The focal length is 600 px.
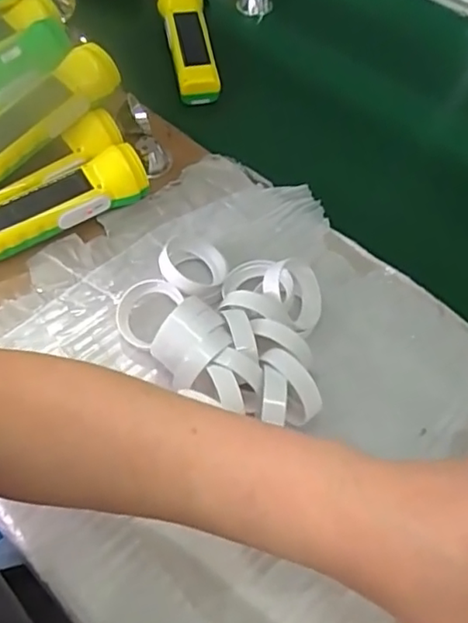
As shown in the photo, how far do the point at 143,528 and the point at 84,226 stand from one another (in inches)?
10.04

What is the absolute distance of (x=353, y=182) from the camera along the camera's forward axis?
2.067 ft

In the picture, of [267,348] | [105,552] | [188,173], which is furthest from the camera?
[188,173]

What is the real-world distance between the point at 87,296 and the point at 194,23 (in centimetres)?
37.9

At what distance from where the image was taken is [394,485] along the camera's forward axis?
0.826 ft

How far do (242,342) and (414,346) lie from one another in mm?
138

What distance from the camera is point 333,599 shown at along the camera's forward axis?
0.373 meters

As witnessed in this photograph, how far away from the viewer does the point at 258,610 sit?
1.184 feet

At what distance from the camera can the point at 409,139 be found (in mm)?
641

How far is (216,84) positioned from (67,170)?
0.203 metres

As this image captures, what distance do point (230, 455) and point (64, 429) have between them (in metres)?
0.081

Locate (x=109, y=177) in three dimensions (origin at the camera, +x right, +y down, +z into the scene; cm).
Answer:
(-10.7, -11.5, 49.5)

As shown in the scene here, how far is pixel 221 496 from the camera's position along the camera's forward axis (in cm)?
25.9

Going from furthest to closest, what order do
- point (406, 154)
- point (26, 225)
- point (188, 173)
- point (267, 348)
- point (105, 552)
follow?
point (406, 154) → point (188, 173) → point (26, 225) → point (267, 348) → point (105, 552)

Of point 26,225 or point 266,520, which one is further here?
point 26,225

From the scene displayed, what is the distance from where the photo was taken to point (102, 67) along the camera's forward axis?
50.5 cm

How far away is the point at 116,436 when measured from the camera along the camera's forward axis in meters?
0.275

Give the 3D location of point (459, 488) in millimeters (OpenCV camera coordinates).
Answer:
(84, 67, 243)

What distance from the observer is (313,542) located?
249 millimetres

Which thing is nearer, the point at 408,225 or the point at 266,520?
the point at 266,520

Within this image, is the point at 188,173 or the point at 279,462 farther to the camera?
the point at 188,173

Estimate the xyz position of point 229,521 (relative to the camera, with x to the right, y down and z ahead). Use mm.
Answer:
(-3, 89, 260)

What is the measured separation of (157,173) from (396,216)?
25.4cm
